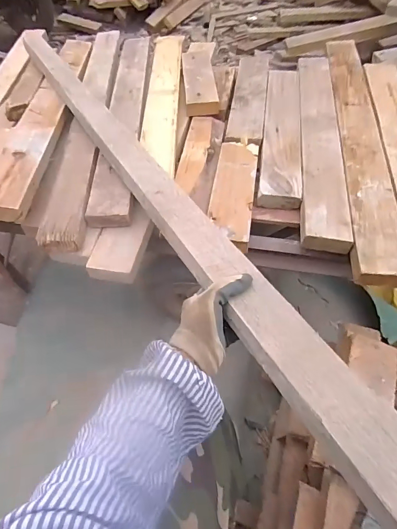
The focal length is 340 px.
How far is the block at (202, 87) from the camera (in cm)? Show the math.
Edge pixels: (196, 50), (204, 116)
Real size ≈ 18.6 cm
Size in the image = √((204 - 196)² + (116 - 50)²) = 66 px
Depth = focal length · real size / size in the image = 340 · 18.6 / 66 = 95.8 cm
